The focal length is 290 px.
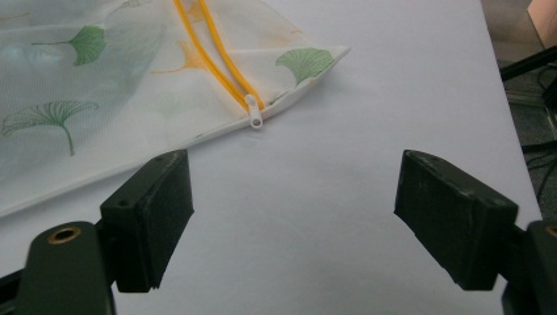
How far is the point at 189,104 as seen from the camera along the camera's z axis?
21.7 cm

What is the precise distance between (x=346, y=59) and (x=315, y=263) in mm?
177

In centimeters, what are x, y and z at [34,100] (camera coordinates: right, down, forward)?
(-19.2, -4.5, 22.4)

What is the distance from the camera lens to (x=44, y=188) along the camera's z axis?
0.178m

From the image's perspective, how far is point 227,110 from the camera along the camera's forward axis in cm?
21.2

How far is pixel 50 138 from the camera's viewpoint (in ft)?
0.667

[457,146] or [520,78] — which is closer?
[457,146]

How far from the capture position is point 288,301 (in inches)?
5.28

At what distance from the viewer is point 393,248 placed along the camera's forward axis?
5.80 inches

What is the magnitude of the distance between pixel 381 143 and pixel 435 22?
174 millimetres

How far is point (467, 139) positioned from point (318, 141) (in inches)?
3.86

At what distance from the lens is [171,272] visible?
0.143 m

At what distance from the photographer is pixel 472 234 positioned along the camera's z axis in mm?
64

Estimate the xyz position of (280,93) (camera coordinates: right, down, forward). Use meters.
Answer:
(0.002, -0.048, 0.218)

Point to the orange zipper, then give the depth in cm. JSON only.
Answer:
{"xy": [217, 62], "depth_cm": 25.1}

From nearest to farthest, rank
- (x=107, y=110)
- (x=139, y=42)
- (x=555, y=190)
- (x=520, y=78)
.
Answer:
(x=107, y=110)
(x=139, y=42)
(x=555, y=190)
(x=520, y=78)

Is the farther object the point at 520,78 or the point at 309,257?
the point at 520,78

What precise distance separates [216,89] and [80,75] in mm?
122
